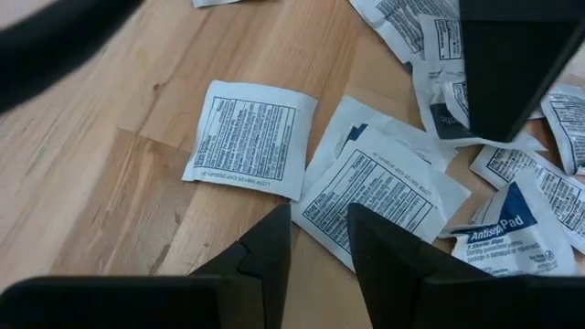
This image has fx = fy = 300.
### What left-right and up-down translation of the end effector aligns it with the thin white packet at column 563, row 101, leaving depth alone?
125 millimetres to the right / 36 millimetres up

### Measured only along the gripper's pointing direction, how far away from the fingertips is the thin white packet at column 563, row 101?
~54 millimetres

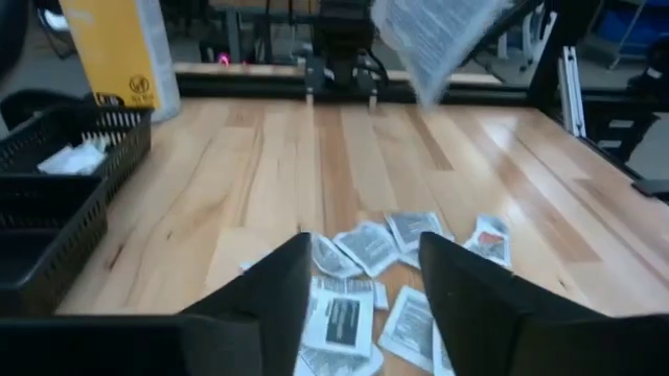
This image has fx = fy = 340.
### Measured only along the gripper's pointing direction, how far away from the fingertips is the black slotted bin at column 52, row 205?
~167 millimetres

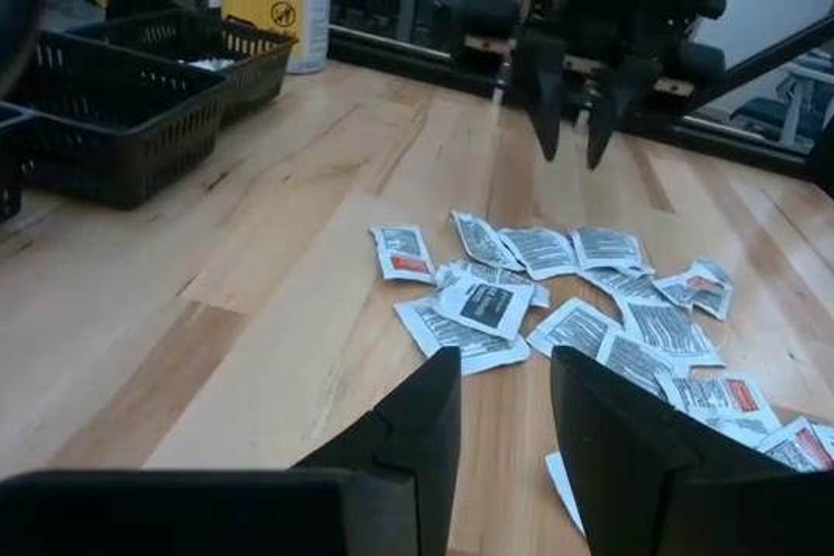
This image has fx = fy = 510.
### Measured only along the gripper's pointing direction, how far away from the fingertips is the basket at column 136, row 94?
~261 millimetres

